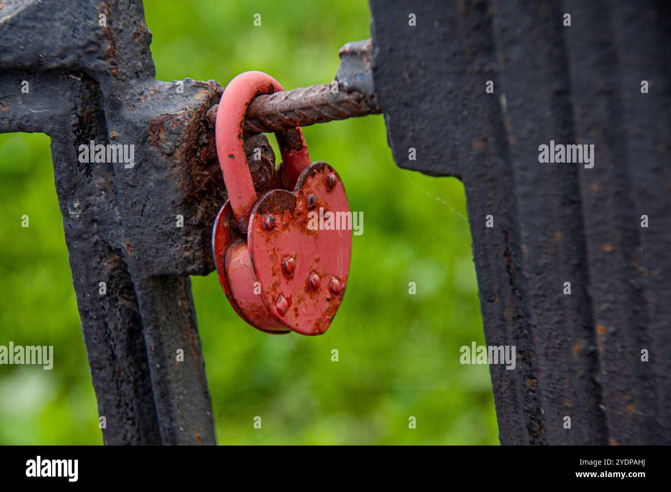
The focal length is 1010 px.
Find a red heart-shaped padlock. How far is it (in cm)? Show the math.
Position in the image: (278, 228)
Edges: (244, 74), (302, 333)
Apparent size = sqrt((302 - 244)^2 + (333 - 74)^2) = 265 px
True size ≈ 9.8 cm
Depth = focal length * true size / apparent size = 1010 * 9.8 / 265 = 37.4 cm
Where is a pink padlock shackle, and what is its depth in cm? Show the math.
Position in the image: (236, 142)
Edges: (245, 73), (245, 229)
Apparent size = 229 - 73 = 156 px
True size ≈ 5.6 cm
Depth = focal length * true size / apparent size = 1010 * 5.6 / 156 = 36.3 cm
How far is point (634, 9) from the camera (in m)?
0.30
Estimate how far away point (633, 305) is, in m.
0.33
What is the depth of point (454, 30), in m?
0.32
